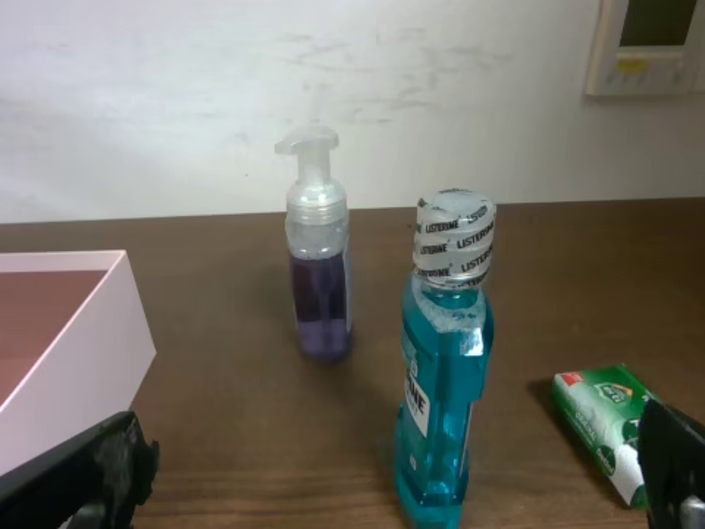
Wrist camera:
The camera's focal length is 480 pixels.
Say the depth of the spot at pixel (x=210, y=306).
44.1cm
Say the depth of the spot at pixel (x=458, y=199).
18.7cm
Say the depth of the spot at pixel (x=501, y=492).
26.7cm
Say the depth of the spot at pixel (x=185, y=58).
53.5cm
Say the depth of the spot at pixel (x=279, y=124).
57.7cm
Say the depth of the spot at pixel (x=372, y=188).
62.5cm
